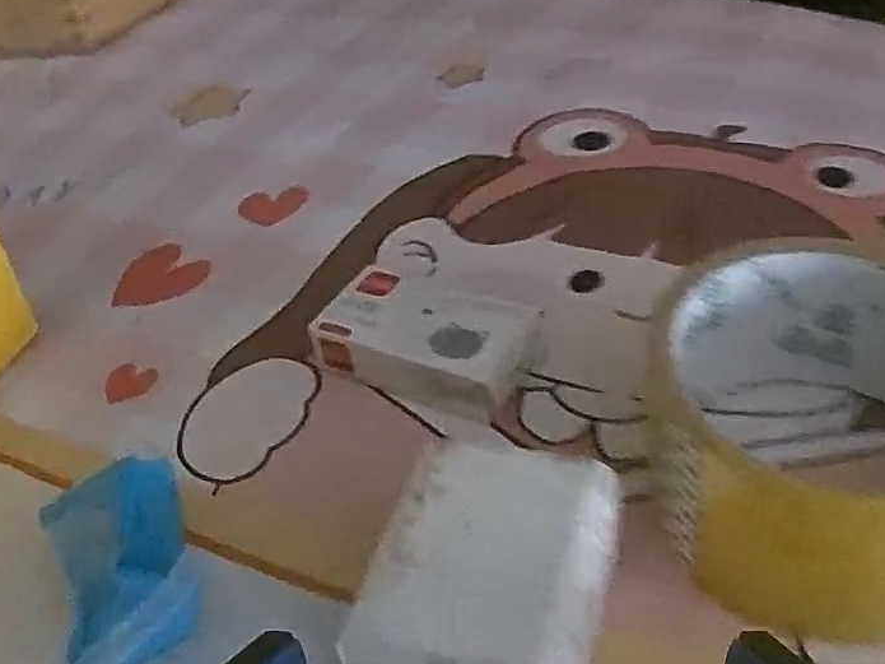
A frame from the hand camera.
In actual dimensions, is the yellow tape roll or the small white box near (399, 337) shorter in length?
the small white box
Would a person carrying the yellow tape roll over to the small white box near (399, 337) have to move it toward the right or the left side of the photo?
left
